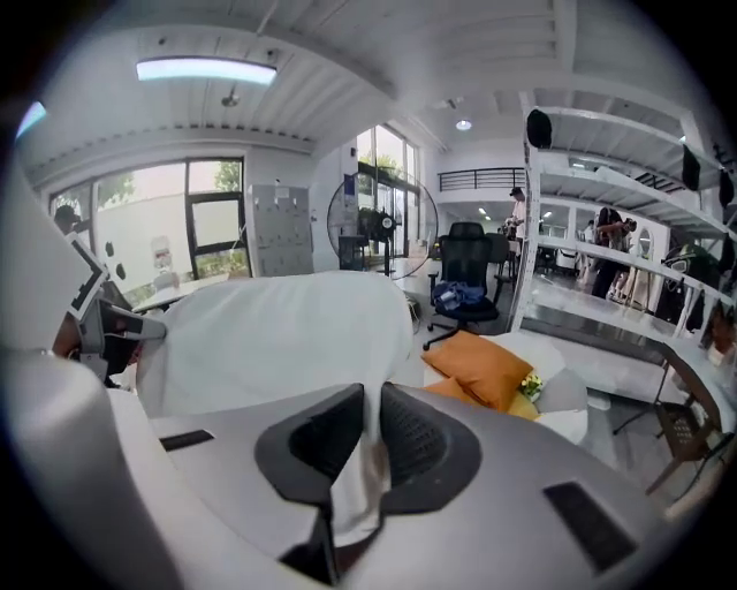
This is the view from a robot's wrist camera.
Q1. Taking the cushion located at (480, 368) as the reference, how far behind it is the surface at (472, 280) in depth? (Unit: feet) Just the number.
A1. 2.9

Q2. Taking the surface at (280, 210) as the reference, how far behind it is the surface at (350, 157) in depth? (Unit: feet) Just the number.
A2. 4.1

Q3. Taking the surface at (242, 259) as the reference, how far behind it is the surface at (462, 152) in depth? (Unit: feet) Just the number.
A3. 11.5

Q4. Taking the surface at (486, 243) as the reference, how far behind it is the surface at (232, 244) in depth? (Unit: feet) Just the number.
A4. 3.2

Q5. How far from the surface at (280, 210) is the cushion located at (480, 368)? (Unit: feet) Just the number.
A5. 10.6

